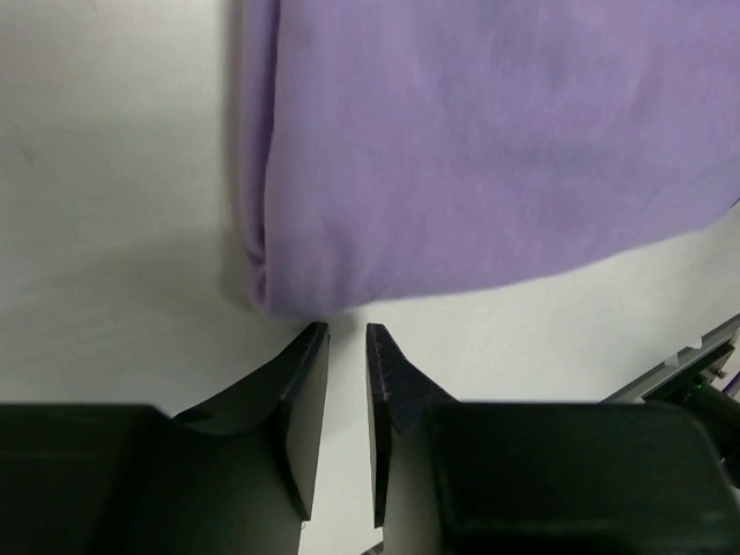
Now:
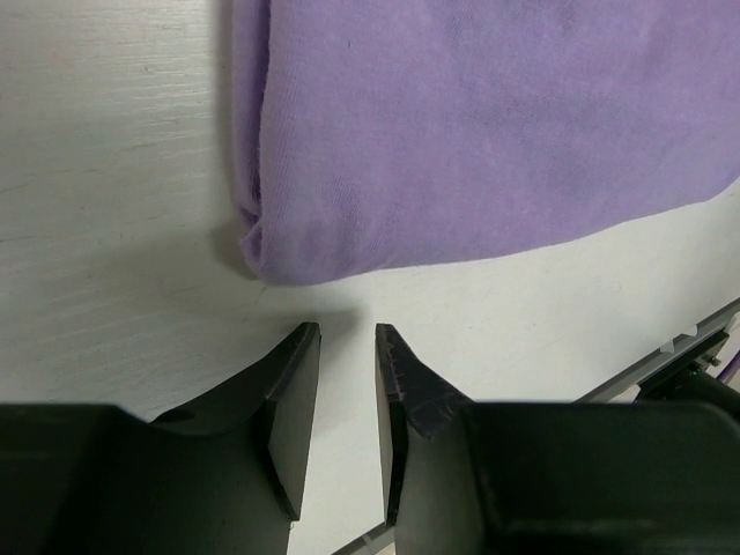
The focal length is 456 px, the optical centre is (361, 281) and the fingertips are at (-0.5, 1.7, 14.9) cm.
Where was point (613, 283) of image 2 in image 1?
[614, 303]
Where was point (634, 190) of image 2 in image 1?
[625, 226]
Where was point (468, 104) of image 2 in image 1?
[460, 152]
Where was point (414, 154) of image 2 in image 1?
[409, 199]
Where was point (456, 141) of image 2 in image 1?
[449, 185]
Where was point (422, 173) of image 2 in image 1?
[417, 215]
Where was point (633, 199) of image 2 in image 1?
[624, 234]
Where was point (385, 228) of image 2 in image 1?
[381, 266]
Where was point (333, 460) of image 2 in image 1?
[343, 461]
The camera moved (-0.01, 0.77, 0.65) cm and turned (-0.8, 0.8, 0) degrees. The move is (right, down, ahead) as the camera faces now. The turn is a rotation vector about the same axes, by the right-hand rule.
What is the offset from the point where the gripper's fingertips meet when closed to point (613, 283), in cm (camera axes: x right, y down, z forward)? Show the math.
Match in image 1: (614, 303)
Lens distortion: small
Corrected for the turn = (614, 303) rotated by (0.8, -0.8, 0) degrees = (606, 296)
Disparity in y = 296 - 283 = 13 px
Pixels from centre = 296 - 281 = 15 px
Depth = (focal length * move down - pixels from centre * move ahead) / disparity = (456 * 0.77 - 15 * 0.65) / 13 = (351.12 - 9.75) / 13 = 341.37 / 13 = 26.3 cm
Right of the camera ≈ 14.8 cm
Down from the camera ≈ 0.1 cm
Offset = (right, down, depth) - fingertips = (14.8, 0.1, 26.3) - (-0.5, 1.7, 14.9) = (15.3, -1.6, 11.4) cm
Between the fingers? no
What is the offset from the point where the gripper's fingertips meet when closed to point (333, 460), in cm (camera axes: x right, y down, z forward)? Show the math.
Match in image 1: (343, 461)
Lens distortion: small
Corrected for the turn = (343, 461) rotated by (0.8, -0.8, 0) degrees = (337, 454)
Disparity in y = 454 - 460 = -6 px, too small to triangulate
Depth ≈ 20.4 cm
Right of the camera = (x - centre x) * depth / focal length = (333 - 361) * 20.4 / 456 = -1.3 cm
Down from the camera = (y - centre y) * depth / focal length = (460 - 281) * 20.4 / 456 = 8.0 cm
Offset = (right, down, depth) - fingertips = (-1.3, 8.0, 20.4) - (-0.5, 1.7, 14.9) = (-0.8, 6.3, 5.5) cm
Between the fingers? no
